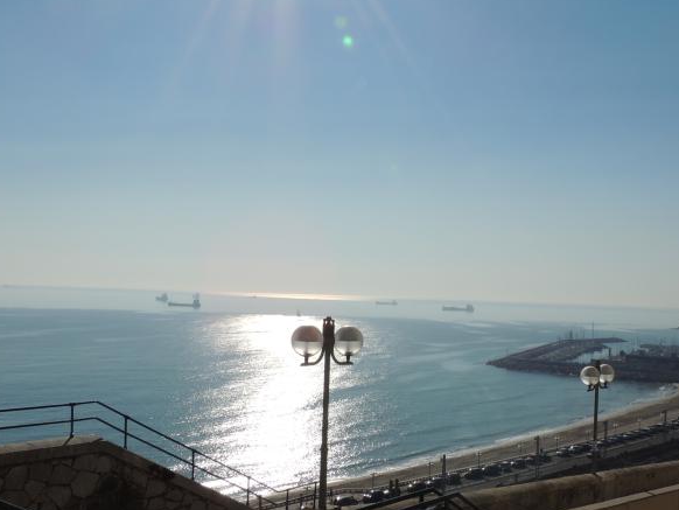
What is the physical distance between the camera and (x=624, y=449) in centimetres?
6193

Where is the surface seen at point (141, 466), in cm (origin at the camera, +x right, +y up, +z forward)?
(-244, -267, 946)

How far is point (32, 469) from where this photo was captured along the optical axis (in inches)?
340

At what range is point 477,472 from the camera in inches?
2129

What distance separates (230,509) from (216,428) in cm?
7239

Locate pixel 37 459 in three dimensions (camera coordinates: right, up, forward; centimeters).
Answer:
(-336, -232, 867)

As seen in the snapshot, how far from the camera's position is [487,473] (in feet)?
182

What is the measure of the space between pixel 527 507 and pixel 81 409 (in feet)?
246

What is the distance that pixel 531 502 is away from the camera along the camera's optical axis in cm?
1010

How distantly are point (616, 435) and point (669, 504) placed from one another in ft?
226

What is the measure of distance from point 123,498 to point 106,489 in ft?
0.82

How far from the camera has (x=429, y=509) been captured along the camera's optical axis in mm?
5453

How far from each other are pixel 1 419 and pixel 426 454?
41668mm

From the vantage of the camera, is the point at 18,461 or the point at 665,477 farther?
the point at 665,477

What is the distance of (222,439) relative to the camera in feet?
249

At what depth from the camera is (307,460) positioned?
68.4 m

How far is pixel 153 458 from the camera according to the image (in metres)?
65.1

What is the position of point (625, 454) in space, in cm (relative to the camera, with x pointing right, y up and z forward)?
(2435, -1696, 5871)

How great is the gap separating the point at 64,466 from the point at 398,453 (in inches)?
2528
